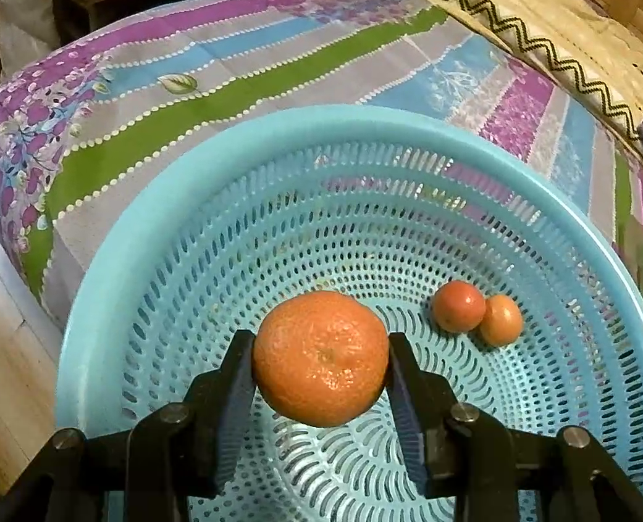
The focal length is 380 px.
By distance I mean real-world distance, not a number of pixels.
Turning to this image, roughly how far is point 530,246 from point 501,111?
12.46 inches

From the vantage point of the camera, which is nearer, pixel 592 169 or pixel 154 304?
pixel 154 304

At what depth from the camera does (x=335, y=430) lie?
0.22m

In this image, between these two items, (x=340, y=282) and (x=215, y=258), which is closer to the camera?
(x=215, y=258)

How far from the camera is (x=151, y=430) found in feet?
0.23

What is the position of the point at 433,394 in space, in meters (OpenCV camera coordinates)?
(0.028, 0.033, 0.087)

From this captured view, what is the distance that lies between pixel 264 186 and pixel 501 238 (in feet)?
0.62

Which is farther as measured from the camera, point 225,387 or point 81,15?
point 81,15

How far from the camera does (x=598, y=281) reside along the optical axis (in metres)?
0.23

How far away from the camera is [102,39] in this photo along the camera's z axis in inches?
14.11

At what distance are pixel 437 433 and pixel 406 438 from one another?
0.01 metres

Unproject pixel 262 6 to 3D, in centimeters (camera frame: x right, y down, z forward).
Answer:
(-9.4, -39.5, 48.9)

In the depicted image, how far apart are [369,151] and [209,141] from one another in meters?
0.11

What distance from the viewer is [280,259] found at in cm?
25.5

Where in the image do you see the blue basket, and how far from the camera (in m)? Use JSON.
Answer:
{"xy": [129, 279], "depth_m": 0.132}

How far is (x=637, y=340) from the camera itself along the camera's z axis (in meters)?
0.20

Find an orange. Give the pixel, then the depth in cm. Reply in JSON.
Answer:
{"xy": [320, 358], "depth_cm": 9.8}

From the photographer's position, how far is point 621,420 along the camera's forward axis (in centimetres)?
19.2

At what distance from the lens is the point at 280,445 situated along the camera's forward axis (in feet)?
0.68
